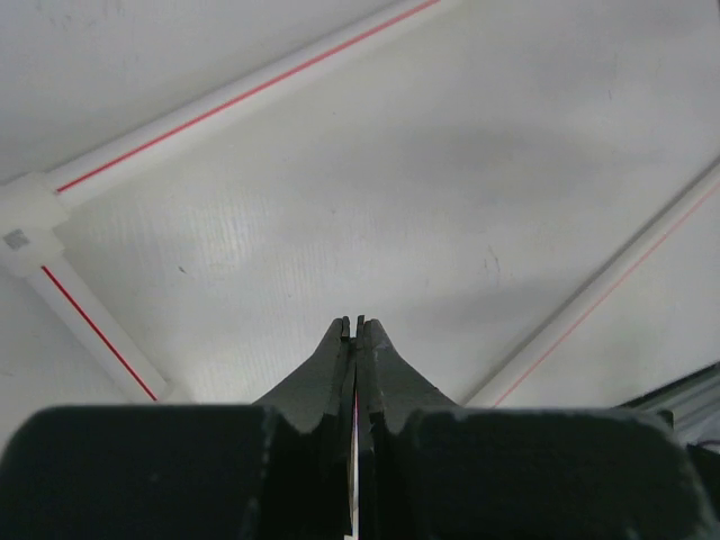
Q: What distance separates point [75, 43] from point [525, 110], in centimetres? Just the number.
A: 41.0
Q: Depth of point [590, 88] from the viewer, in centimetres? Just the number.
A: 51.5
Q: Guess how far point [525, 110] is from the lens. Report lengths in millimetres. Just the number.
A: 473
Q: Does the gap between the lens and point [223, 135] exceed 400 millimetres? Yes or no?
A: No
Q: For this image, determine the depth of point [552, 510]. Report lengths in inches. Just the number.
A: 1.2
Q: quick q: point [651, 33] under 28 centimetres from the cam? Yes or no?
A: No
